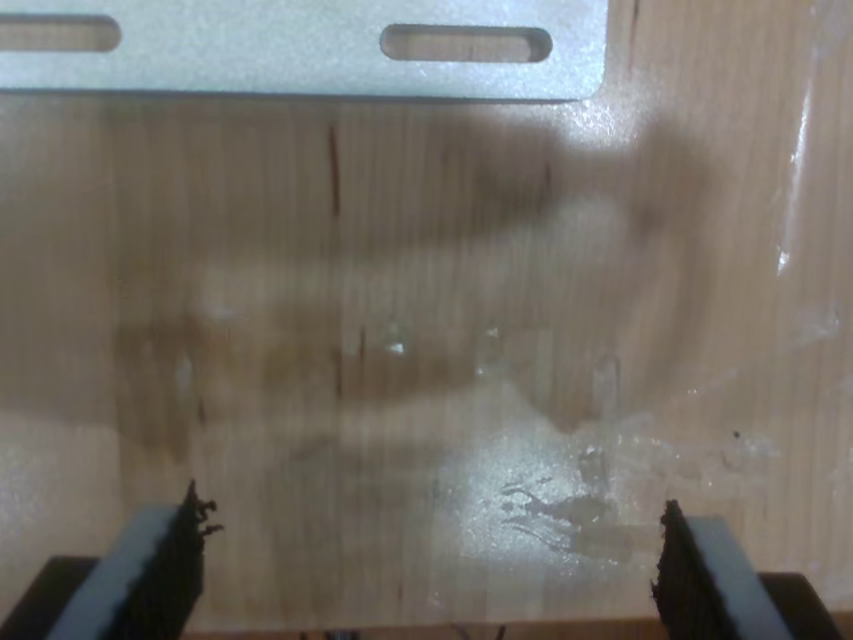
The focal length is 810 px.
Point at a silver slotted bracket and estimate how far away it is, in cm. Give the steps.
Pixel: (297, 47)
Endpoints: (115, 50), (604, 50)
Span in pixels = 604 − 115 = 489 px
Real span ≈ 8.8 cm
Distance from the camera = focal length × real span / span in pixels = 810 × 8.8 / 489 = 14.6 cm
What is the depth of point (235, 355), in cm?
16.1
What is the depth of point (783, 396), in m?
0.177
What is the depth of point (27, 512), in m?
0.163
